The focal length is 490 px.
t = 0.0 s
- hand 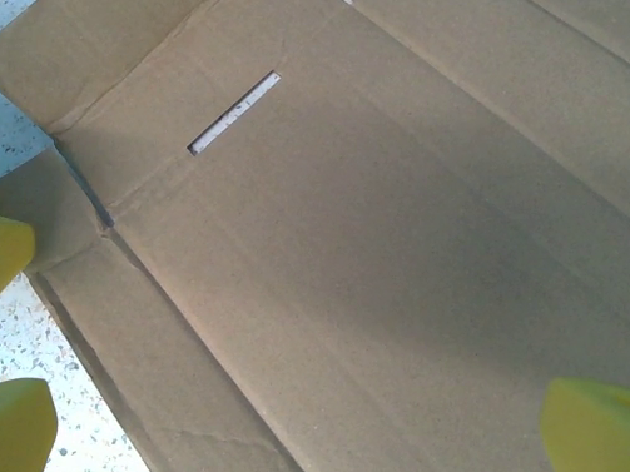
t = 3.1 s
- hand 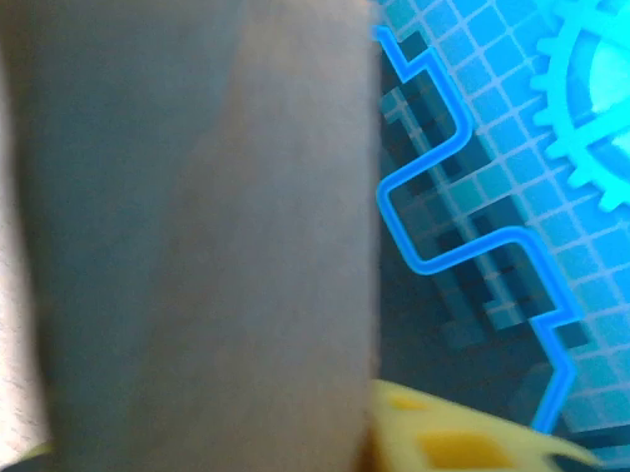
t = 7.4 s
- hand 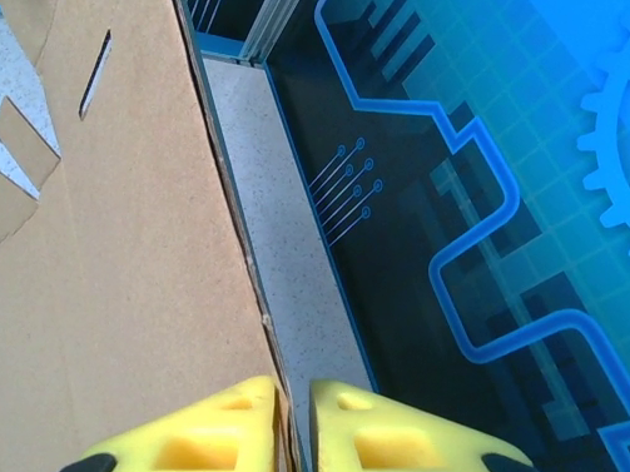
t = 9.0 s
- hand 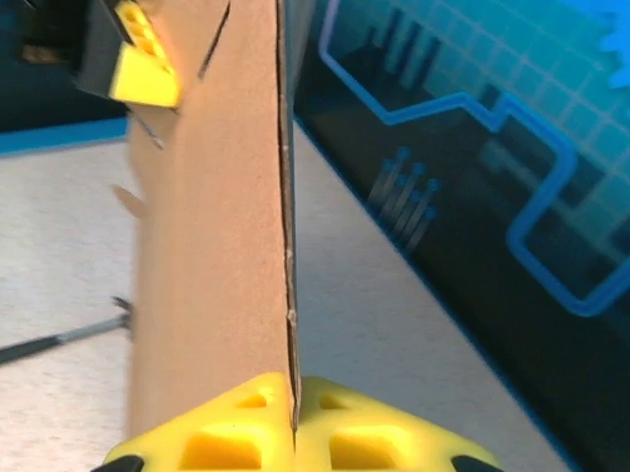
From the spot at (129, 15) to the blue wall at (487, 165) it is 47.9 centimetres.
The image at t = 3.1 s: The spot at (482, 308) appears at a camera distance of 58.5 centimetres.
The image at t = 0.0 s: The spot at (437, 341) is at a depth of 19.8 centimetres.
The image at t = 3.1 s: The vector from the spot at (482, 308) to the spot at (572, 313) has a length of 9.3 centimetres.
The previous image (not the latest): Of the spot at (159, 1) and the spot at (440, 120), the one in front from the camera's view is the spot at (159, 1).
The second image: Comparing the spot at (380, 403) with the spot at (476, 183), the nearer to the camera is the spot at (380, 403).
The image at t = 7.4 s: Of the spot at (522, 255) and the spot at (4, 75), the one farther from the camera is the spot at (4, 75).
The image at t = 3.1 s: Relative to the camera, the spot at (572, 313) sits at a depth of 53.2 centimetres.
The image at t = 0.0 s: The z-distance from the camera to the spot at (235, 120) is 23.9 centimetres.
